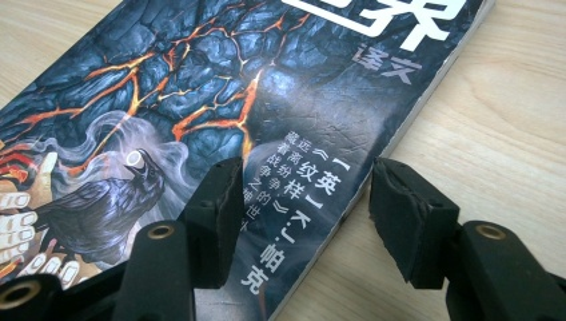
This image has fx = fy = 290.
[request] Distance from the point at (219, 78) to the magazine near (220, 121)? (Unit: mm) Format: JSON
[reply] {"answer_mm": 28}
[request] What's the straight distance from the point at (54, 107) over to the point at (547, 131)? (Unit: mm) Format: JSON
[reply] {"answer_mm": 233}
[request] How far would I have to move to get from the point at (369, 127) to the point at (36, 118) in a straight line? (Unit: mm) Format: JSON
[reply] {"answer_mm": 174}
